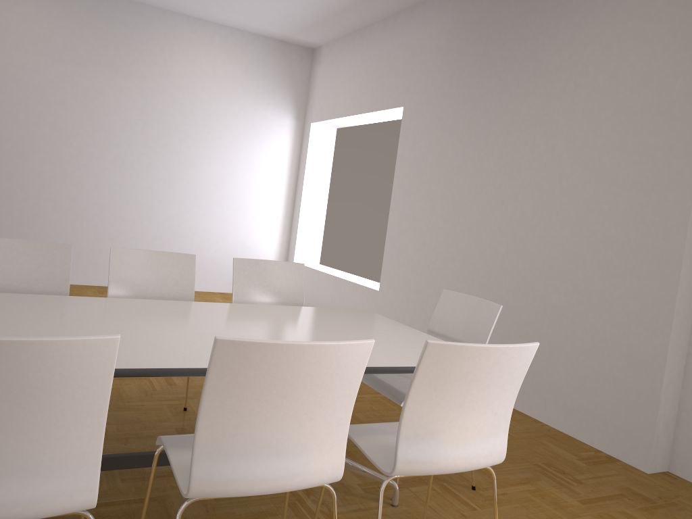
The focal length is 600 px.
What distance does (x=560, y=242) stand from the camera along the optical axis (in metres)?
4.23

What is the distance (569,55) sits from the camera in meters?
4.31

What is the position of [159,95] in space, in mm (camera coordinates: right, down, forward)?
(-2338, -1893, 7497)

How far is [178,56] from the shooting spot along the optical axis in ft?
24.8

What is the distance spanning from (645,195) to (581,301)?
806 millimetres

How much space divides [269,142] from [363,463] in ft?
19.2

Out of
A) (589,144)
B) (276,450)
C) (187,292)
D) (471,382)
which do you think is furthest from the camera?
(589,144)

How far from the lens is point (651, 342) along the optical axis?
3560 mm

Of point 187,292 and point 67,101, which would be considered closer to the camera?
point 187,292

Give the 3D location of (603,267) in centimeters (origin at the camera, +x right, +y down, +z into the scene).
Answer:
(167, 14, 390)

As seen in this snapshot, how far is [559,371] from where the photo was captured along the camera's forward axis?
4.14m

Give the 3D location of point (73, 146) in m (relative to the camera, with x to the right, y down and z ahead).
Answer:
(-3.24, -1.19, 7.11)

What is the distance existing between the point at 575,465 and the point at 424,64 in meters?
3.96

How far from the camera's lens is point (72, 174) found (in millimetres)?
7142

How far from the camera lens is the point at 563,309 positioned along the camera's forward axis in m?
4.15

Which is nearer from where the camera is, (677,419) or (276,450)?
(276,450)

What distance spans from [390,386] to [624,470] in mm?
1664

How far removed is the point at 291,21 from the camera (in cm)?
725

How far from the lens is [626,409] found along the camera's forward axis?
12.0ft

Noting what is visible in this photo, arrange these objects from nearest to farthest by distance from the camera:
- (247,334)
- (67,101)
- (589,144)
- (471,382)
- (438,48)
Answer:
(471,382), (247,334), (589,144), (438,48), (67,101)

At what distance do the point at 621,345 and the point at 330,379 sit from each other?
8.86ft

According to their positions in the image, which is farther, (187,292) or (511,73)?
(511,73)

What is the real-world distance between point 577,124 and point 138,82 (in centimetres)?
538
